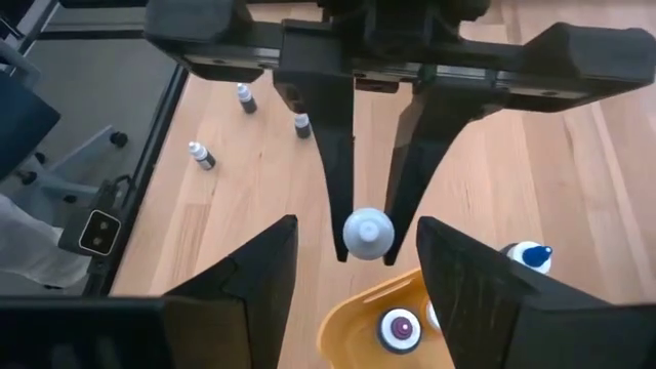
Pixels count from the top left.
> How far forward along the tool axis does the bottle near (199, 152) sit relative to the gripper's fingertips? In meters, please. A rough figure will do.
0.29 metres
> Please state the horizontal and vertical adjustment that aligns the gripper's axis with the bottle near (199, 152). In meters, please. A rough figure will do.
left by 0.16 metres; down by 0.05 metres
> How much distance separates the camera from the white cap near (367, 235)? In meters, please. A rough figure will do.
0.11 metres
